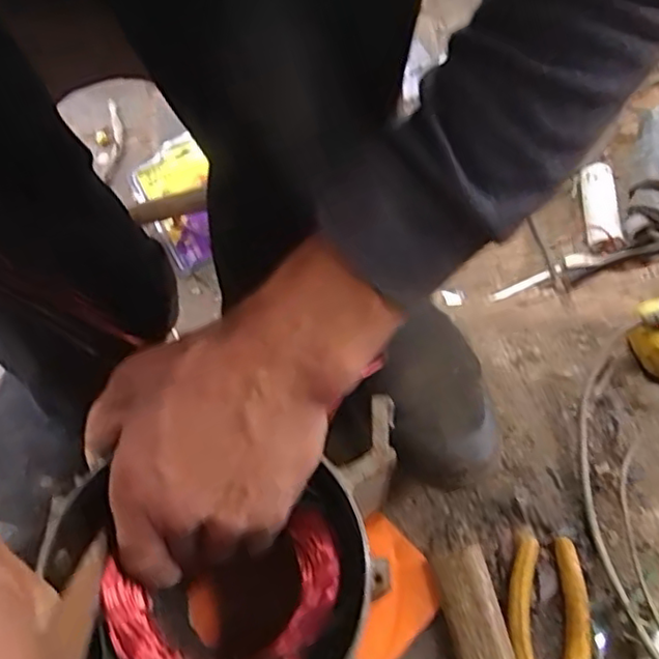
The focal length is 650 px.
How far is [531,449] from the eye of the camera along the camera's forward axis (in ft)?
1.558

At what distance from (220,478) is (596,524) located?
29.6 centimetres

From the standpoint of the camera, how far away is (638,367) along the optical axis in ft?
1.626

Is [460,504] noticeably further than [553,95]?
Yes

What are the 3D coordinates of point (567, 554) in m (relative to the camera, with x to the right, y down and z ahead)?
(0.163, 0.154, 0.436)

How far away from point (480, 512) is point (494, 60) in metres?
0.318

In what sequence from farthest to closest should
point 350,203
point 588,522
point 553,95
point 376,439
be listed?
point 588,522 > point 376,439 > point 350,203 > point 553,95

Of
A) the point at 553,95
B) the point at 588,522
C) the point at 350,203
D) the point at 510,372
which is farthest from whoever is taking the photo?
the point at 510,372

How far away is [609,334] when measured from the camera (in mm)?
512

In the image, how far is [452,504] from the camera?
0.463 metres

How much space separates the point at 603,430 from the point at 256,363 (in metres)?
0.310

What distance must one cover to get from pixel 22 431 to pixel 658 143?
67.5 centimetres

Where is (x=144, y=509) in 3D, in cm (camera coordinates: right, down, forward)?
(-8.1, 8.0, 29.3)

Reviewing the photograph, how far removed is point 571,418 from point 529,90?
0.303 metres

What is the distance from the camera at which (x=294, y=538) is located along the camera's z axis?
0.333m

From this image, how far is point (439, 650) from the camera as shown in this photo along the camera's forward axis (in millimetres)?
426

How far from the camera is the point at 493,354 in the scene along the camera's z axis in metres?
0.505

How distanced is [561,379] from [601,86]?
295mm

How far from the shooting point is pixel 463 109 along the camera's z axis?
0.833 ft

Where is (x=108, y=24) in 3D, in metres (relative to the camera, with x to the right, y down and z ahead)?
(-0.094, -0.131, 0.285)

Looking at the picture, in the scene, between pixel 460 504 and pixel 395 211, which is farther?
pixel 460 504

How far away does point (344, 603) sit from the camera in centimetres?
32.2

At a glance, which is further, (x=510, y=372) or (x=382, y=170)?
(x=510, y=372)
